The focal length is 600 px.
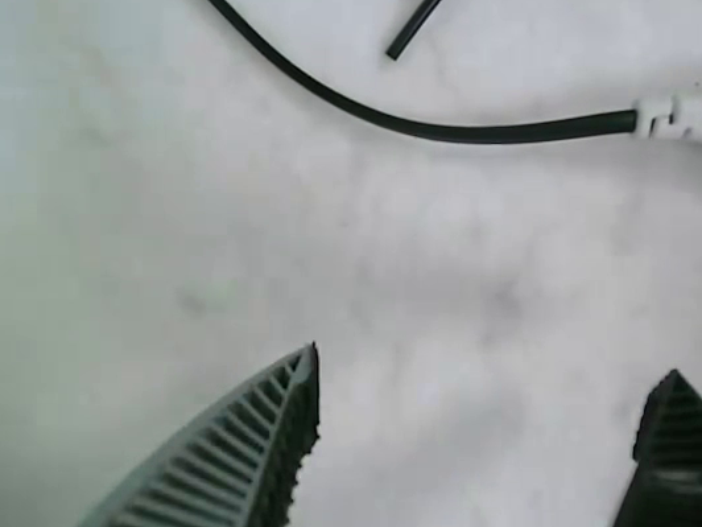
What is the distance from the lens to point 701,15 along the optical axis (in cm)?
13.2

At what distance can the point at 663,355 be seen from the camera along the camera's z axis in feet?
0.449

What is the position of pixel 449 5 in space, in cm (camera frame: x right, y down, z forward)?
(2.2, -5.8, 13.5)

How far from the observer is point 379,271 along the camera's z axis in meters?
0.139

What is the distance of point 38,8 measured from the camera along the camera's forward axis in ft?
0.459

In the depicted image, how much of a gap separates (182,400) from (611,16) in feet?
0.432

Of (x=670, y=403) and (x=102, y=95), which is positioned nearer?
(x=670, y=403)

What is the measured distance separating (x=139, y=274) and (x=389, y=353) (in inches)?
2.46

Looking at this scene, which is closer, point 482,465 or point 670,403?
point 670,403

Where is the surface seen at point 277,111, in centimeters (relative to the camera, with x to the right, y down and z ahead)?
(-1.7, -3.5, 13.8)

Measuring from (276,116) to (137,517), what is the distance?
0.296 feet

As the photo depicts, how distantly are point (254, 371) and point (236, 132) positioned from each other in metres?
0.056

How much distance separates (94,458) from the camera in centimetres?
14.6

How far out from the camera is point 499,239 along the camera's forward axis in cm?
13.7

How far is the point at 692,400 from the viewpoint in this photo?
100 millimetres

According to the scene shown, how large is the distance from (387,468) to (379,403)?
1.5 centimetres

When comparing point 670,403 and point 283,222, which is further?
point 283,222

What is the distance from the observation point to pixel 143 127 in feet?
0.460

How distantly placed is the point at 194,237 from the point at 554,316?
8.5cm

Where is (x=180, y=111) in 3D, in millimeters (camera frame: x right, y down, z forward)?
(-40, -36, 139)

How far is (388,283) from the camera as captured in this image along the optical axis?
13.9 centimetres
